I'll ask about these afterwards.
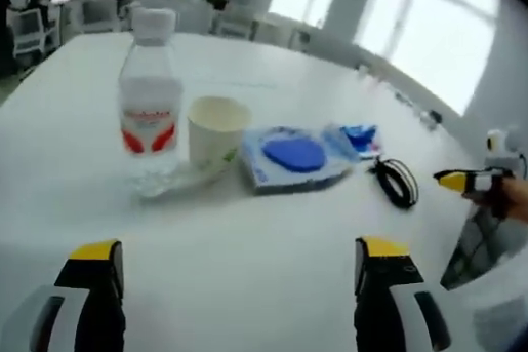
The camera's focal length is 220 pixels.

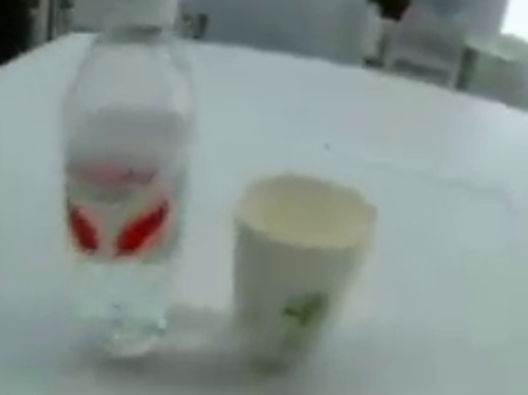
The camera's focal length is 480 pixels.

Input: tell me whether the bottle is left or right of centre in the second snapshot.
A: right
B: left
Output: B
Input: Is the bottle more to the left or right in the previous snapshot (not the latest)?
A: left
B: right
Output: A
